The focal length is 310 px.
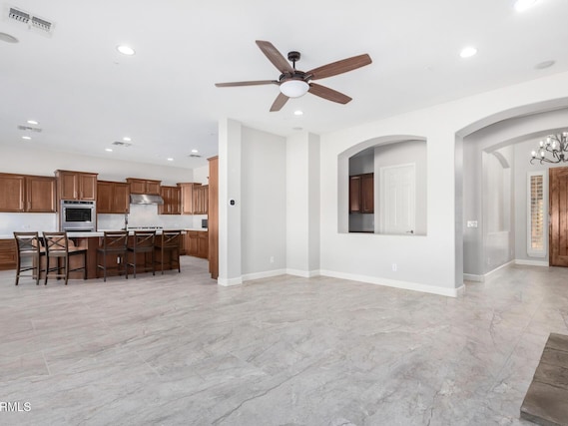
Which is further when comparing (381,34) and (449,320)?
(449,320)

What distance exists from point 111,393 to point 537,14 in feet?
15.1

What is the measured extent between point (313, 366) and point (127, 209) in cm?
829

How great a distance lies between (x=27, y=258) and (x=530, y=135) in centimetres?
1103

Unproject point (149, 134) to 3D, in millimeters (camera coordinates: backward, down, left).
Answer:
(-6663, -1697, 2906)

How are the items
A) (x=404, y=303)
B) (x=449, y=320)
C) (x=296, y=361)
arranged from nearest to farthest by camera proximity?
(x=296, y=361) < (x=449, y=320) < (x=404, y=303)

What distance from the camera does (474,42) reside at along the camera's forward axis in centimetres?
321

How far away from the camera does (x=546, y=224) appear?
8009mm

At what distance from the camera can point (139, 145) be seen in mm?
7610

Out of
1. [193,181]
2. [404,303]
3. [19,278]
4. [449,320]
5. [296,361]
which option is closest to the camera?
[296,361]

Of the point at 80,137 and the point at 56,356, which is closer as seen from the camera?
the point at 56,356

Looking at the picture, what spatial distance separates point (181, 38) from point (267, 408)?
3.32 metres

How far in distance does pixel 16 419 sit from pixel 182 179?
9.52 meters

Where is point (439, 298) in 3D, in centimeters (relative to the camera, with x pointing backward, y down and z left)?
(-470, 129, -233)

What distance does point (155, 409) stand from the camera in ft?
6.52

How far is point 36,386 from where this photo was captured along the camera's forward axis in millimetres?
2240

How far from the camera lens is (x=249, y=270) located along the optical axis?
6.10m

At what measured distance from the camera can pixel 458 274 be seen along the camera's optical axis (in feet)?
16.2

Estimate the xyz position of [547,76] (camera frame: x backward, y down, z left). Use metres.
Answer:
(-3.95, -1.71, -3.29)

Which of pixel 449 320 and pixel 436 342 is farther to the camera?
pixel 449 320

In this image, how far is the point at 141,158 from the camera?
914cm

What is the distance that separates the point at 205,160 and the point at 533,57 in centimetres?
799

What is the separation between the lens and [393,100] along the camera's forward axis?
475cm
